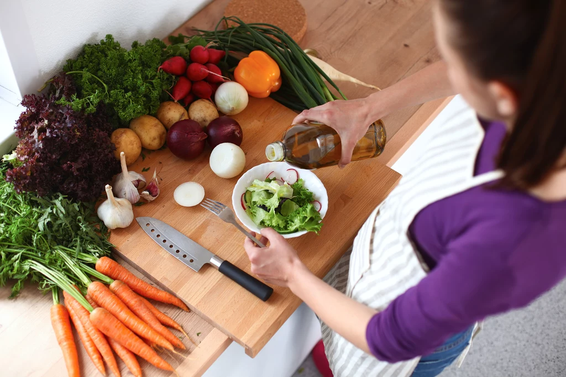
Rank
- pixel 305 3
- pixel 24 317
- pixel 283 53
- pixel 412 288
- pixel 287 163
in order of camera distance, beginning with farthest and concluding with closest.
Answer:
pixel 305 3, pixel 283 53, pixel 287 163, pixel 24 317, pixel 412 288

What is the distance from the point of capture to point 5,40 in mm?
1001

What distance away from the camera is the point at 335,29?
1594 millimetres

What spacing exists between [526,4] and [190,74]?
98 centimetres

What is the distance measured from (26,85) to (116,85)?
0.22m

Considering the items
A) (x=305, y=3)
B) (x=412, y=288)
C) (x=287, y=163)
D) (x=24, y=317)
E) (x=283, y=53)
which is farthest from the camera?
(x=305, y=3)

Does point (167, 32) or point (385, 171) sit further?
point (167, 32)

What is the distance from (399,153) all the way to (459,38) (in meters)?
0.83

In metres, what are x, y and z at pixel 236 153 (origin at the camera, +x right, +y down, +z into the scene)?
(-0.12, -0.09, 1.15)

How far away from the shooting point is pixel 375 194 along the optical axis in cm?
117

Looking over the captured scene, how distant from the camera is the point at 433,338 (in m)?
0.62

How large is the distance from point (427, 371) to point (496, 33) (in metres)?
0.86

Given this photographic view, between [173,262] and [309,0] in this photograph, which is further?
[309,0]

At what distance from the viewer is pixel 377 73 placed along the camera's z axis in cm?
147

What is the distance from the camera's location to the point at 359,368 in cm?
102

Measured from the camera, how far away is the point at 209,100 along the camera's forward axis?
1271 mm

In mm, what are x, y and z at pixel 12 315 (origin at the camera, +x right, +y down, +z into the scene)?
(-576, 271, 950)

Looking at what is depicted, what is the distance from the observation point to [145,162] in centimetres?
121

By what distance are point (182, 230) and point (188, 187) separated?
118mm

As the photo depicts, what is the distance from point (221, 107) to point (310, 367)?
1.13m

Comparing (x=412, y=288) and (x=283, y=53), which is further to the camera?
(x=283, y=53)

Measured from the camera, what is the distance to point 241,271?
99cm

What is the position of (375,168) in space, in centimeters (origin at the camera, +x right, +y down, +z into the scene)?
(25, -5, 121)
